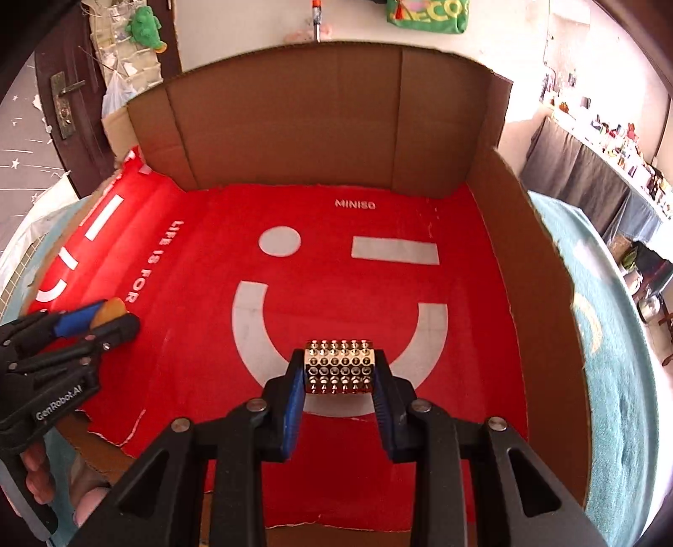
Operator: what is distance of the roller seen at (340, 367) to the camera
Options: 10.5 centimetres | 21.0 centimetres
Robot: 10.5 centimetres
Operator: Give me the difference in range between the surface at (370, 224) and the surface at (535, 254), the first being farther.
Options: 5.7 centimetres | 10.5 centimetres | 1.7 centimetres | 3.1 centimetres
Robot: 10.5 centimetres
Operator: Estimate the distance that separates the roller seen at (340, 367) and the surface at (535, 254).
Options: 18.6 centimetres | 11.0 centimetres | 31.4 centimetres
Robot: 11.0 centimetres
Operator: The surface at (152, 207) and the surface at (423, 110): which one is nearer to the camera?
Options: the surface at (152, 207) | the surface at (423, 110)
Robot: the surface at (423, 110)
Operator: Who's closer to the camera, the surface at (490, 248) or the surface at (346, 139)?
Options: the surface at (346, 139) | the surface at (490, 248)
Robot: the surface at (490, 248)
Operator: Say whether the surface at (180, 194) is located less than 10 centimetres from the camera that shot this.
Options: Yes | No
Robot: No
